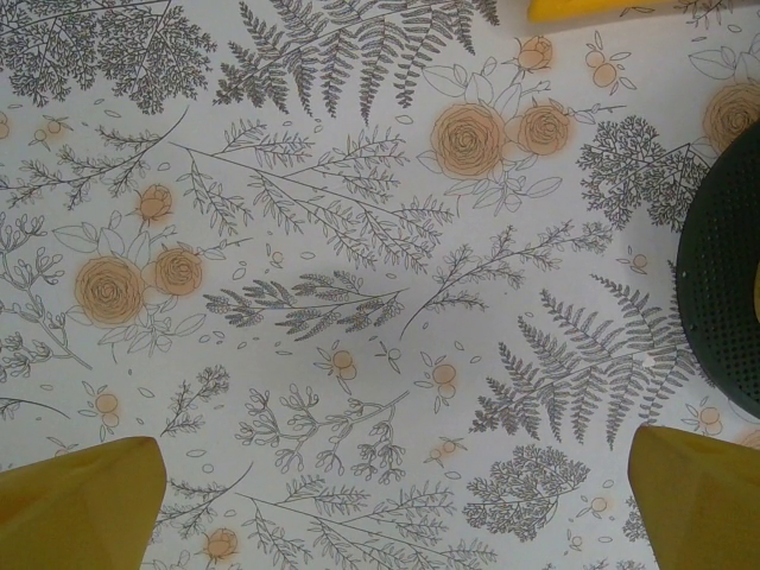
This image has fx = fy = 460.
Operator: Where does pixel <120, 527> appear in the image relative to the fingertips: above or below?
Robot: below
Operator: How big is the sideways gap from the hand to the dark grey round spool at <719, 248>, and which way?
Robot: 179mm right
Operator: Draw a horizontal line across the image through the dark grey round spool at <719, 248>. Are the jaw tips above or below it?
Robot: below
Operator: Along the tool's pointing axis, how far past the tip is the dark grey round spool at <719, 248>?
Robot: 163mm
